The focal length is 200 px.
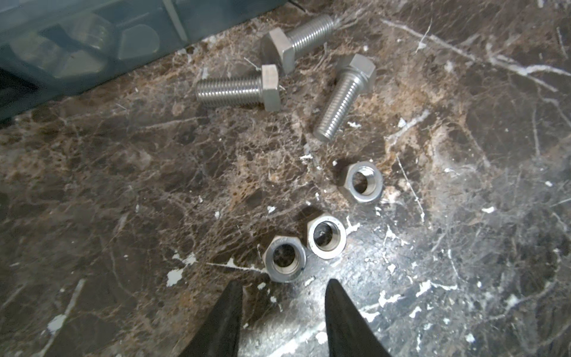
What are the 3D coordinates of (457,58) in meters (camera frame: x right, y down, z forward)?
(0.137, -0.088, 0.157)

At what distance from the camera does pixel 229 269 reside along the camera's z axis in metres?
0.12

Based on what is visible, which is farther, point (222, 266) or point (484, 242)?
point (484, 242)

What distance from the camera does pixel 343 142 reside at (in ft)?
0.46

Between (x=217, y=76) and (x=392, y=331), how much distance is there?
0.634 ft

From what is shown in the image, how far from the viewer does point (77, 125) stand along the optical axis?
0.399 ft

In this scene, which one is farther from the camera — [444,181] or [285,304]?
[444,181]

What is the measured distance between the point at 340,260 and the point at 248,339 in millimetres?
71

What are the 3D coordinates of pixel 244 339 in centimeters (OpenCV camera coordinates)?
(-2.3, 9.0, 11.9)

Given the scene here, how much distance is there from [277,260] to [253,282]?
19 mm

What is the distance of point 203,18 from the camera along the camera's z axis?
119mm

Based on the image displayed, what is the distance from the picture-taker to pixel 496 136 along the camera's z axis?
15.3 cm

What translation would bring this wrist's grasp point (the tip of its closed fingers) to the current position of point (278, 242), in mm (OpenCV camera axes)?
(-3, -16, 19)

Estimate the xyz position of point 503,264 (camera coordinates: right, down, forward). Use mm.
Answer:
(157, 58, 142)

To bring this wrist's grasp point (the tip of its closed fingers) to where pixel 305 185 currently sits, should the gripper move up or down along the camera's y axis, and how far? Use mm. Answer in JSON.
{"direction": "up", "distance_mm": 45}

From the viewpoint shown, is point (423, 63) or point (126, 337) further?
point (423, 63)

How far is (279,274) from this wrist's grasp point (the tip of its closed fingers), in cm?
1.7

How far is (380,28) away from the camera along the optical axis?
0.15m

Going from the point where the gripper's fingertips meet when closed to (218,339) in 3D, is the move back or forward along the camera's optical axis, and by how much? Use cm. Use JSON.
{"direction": "back", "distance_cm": 3.2}

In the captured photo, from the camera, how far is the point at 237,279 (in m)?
0.12

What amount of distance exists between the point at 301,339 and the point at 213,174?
0.11m

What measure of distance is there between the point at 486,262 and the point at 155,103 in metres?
0.25

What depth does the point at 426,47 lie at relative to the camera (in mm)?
155

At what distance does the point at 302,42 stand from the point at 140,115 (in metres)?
0.11

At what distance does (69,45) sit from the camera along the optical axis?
0.09m
